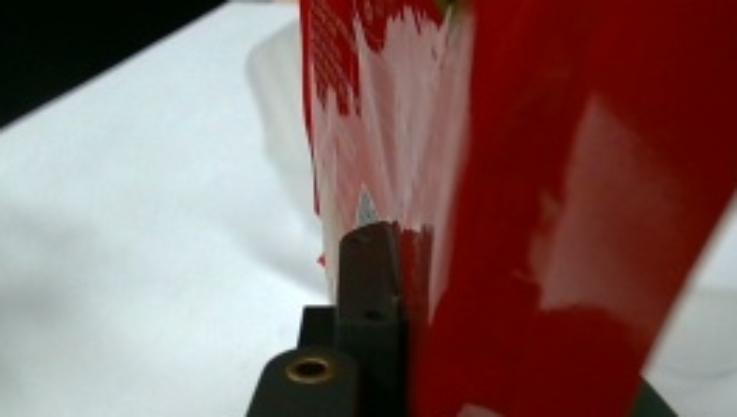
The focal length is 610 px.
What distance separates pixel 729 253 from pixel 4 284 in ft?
1.21

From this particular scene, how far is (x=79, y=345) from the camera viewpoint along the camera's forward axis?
0.942ft

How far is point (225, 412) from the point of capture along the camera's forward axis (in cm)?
23.9

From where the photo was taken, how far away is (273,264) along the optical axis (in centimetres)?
30.5

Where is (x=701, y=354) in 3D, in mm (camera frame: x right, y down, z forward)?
(109, 48, 196)

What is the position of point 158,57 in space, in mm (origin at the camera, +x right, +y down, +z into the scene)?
(-198, -142, 583)

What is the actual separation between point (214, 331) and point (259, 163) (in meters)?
0.14

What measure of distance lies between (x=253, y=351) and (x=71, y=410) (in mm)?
83

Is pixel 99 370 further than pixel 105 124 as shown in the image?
No

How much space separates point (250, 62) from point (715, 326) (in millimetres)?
217

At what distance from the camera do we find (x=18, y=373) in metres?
0.28

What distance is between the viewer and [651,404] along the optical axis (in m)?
0.07

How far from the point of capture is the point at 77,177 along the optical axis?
42.2 centimetres

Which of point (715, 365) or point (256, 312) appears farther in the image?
point (256, 312)

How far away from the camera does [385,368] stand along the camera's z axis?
3.29 inches

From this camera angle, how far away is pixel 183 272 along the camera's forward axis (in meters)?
0.31

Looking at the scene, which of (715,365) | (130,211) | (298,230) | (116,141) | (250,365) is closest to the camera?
(715,365)

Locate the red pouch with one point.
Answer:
(553, 197)
